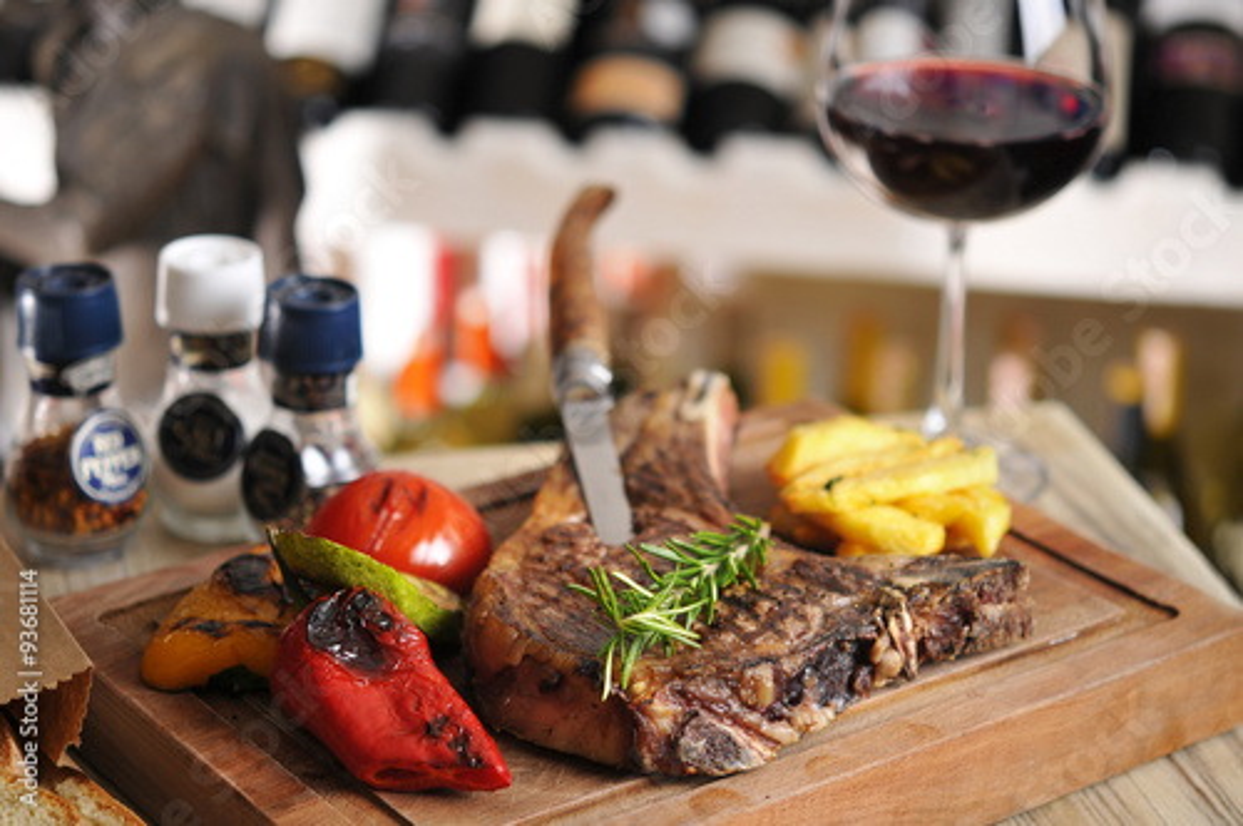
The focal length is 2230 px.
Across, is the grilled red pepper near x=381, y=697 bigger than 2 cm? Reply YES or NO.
YES
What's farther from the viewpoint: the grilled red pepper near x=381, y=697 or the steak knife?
steak knife
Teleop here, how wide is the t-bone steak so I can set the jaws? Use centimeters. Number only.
14.4
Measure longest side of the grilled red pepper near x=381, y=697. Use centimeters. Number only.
8.9
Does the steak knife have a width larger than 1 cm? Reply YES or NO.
YES
